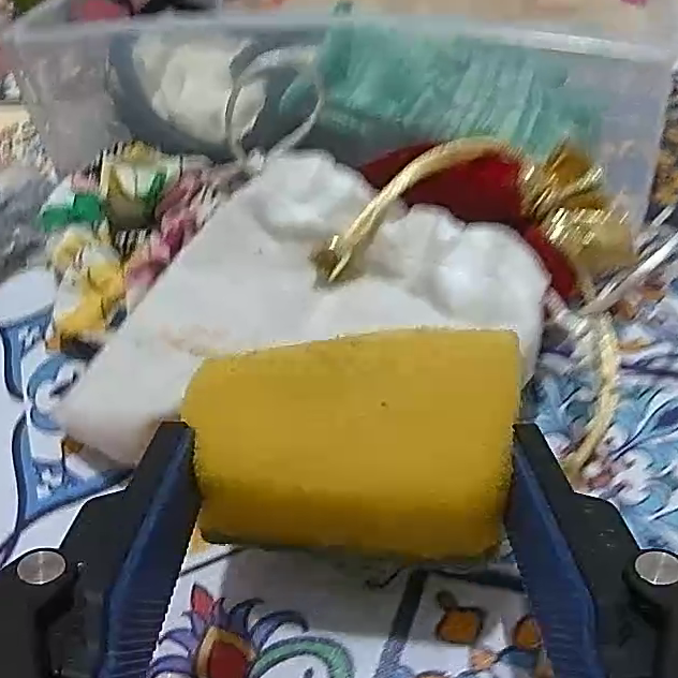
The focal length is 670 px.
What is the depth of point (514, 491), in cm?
10.1
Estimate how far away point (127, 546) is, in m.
0.078
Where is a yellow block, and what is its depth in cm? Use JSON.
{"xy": [371, 441], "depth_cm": 11.0}
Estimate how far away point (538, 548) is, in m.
0.087
